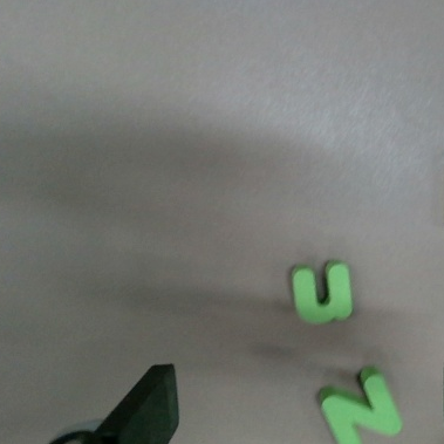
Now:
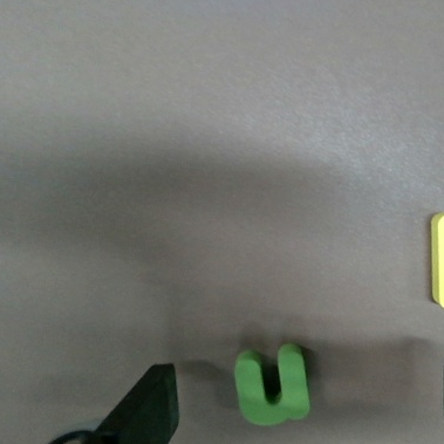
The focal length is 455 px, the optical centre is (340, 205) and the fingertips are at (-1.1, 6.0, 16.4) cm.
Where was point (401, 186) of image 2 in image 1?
[428, 134]
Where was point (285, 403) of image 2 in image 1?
[332, 305]
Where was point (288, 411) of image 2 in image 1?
[335, 312]
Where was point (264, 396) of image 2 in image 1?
[316, 300]
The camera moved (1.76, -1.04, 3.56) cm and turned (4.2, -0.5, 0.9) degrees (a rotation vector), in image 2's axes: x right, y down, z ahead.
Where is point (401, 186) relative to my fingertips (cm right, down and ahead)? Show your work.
Match in image 1: (428, 134)
Lens distortion: small
Without the rotation = (428, 134) rotated by (-4.2, 0.5, -0.9) degrees = (430, 166)
Parallax in x = 430 - 401 = 29 px
Pixels from centre = 430 - 340 = 90 px
Depth = (focal length × move right - pixels from centre × move ahead) / parallax = (455 × 1.76 - 90 × 3.56) / 29 = (800.8 - 320.4) / 29 = 480.4 / 29 = 16.6 cm
Right of the camera = (x - centre x) × depth / focal length = (401 - 340) × 16.6 / 455 = 2.2 cm
Down from the camera = (y - centre y) × depth / focal length = (186 - 205) × 16.6 / 455 = -0.7 cm
Offset = (right, down, depth) - fingertips = (2.2, -0.7, 16.6) - (-1.1, 6.0, 16.4) = (3.3, -6.7, 0.2) cm
Would the fingertips close on that exact spot? no
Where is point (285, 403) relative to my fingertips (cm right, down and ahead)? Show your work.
Match in image 1: (332, 305)
Lens distortion: small
Without the rotation = (332, 305) rotated by (-4.2, 0.5, -0.9) degrees = (338, 341)
Parallax in y = 341 - 403 = -62 px
Pixels from centre = 341 - 205 = 136 px
Depth = (focal length × move down - pixels from centre × move ahead) / parallax = (455 × (-1.04) - 136 × 3.56) / (-62) = (-473.2 - 484.16) / (-62) = -957.36 / (-62) = 15.4 cm
Right of the camera = (x - centre x) × depth / focal length = (285 - 340) × 15.4 / 455 = -1.9 cm
Down from the camera = (y - centre y) × depth / focal length = (403 - 205) × 15.4 / 455 = 6.7 cm
Offset = (right, down, depth) - fingertips = (-1.9, 6.7, 15.4) - (-1.1, 6.0, 16.4) = (-0.8, 0.7, -1.0) cm
Would the fingertips close on that exact spot? yes
